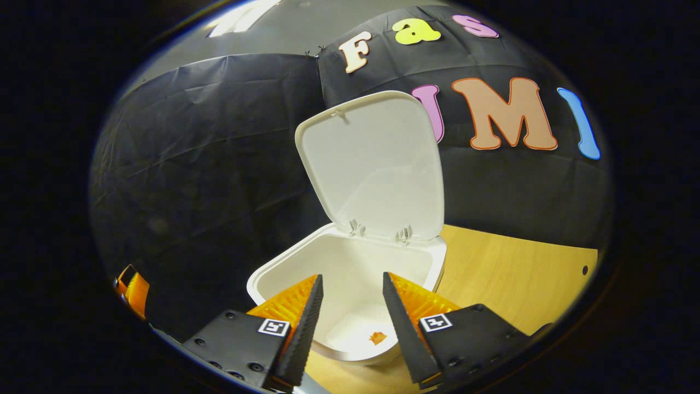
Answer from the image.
> What depth does the camera see point (424, 218) at?
Options: 18.7 cm | 2.3 cm | 9.3 cm | 4.6 cm
18.7 cm
> How far into the scene is point (479, 163), counting from the camera?
Options: 199.3 cm | 46.1 cm | 22.2 cm | 95.8 cm
46.1 cm
> How far off is point (486, 279) from whoever took this picture?
Options: 9.9 cm | 55.3 cm | 17.6 cm | 31.2 cm
31.2 cm
> What's the depth of point (309, 289) in this frame?
Options: 129.4 cm | 12.3 cm | 26.9 cm | 59.0 cm
12.3 cm
> Camera distance of point (483, 211)?
Options: 50.9 cm | 25.6 cm | 36.1 cm | 18.2 cm
50.9 cm
